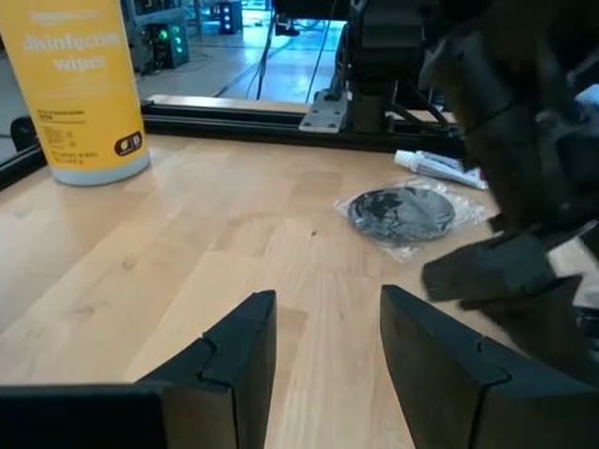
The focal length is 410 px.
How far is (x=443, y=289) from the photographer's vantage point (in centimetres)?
20.1

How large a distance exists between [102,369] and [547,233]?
246 millimetres

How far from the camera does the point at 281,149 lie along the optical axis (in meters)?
0.50

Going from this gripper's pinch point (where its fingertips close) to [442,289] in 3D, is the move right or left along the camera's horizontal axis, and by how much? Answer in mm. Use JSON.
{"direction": "right", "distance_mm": 64}

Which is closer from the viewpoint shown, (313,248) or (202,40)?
(313,248)

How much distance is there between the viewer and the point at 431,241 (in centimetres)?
33.8

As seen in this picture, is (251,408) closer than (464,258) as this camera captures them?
Yes

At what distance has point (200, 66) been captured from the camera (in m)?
4.27

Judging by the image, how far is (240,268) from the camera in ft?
1.01

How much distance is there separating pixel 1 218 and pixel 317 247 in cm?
29.5

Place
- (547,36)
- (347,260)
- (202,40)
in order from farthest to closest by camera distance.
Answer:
(202,40), (347,260), (547,36)

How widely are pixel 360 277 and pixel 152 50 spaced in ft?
15.14

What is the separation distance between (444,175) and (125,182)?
33.7 cm

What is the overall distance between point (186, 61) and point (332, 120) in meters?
4.45

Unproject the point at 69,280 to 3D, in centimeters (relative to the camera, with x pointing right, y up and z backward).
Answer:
(-17.2, -4.1, -29.5)

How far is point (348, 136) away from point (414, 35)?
12.8 centimetres

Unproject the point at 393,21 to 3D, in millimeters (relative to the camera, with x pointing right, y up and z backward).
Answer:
(96, 208, -417)

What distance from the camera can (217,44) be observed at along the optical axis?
517.0 cm

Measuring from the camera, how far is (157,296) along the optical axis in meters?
0.28

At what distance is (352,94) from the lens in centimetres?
48.8

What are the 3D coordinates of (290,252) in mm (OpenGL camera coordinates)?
(-8, -23, -324)

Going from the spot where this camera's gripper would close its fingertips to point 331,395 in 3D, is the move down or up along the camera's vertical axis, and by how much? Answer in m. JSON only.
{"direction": "down", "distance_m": 0.072}

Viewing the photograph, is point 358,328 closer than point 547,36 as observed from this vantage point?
No

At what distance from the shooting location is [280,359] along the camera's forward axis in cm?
23.7

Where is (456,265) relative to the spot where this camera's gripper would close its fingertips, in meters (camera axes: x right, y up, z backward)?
(0.066, 0.001, -0.080)

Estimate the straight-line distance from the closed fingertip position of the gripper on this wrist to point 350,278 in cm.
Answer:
19.1

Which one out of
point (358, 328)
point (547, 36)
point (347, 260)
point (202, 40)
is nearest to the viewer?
point (547, 36)
